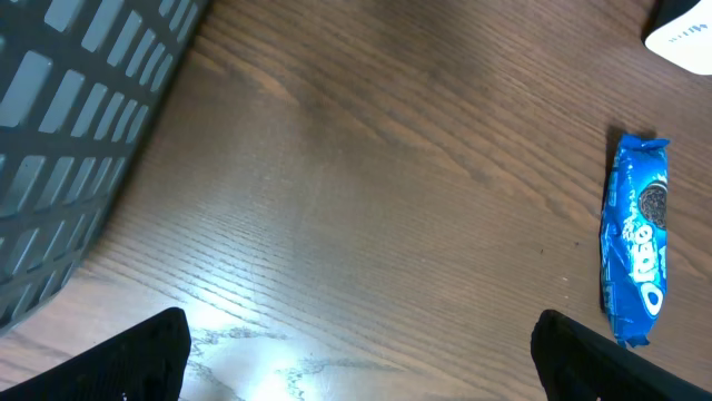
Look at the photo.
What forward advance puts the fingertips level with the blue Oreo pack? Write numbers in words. twenty-one centimetres
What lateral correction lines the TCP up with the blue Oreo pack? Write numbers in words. right: twenty-six centimetres
